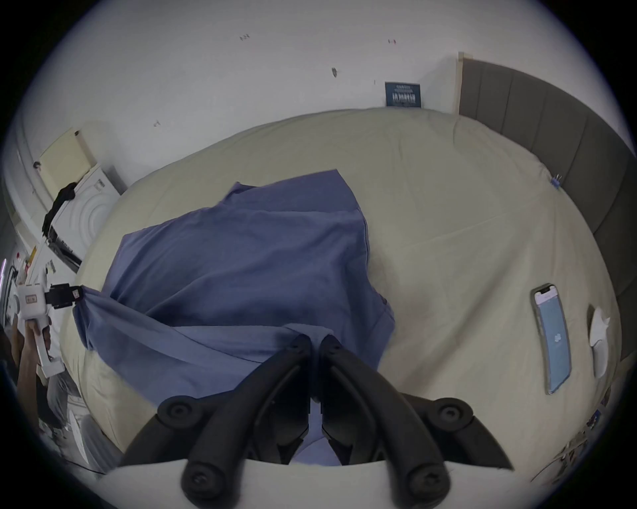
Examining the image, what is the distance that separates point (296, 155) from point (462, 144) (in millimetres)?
422

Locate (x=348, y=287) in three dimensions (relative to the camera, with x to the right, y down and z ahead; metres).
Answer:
(0.028, 0.030, 0.174)

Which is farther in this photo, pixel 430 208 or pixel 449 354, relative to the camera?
pixel 430 208

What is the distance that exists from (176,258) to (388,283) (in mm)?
290

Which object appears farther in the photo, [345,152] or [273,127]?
[273,127]

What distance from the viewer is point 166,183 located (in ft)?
1.764

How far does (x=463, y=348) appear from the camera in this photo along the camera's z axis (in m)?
0.130

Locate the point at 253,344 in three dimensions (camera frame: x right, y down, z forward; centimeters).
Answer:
(-5.6, 7.7, 14.5)

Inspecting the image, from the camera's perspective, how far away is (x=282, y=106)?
67.6 centimetres

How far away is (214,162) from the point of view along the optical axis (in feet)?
1.638

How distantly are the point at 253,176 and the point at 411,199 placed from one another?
1.019ft

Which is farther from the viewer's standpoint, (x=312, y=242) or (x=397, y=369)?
(x=312, y=242)

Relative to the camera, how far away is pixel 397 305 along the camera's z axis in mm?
171

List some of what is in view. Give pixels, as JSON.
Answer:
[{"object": "phone", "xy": [551, 339]}]

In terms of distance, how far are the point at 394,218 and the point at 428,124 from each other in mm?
468

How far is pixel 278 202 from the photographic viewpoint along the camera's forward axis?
0.812 feet

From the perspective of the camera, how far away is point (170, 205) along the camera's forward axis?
39.0cm

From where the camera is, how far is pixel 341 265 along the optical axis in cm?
18.3
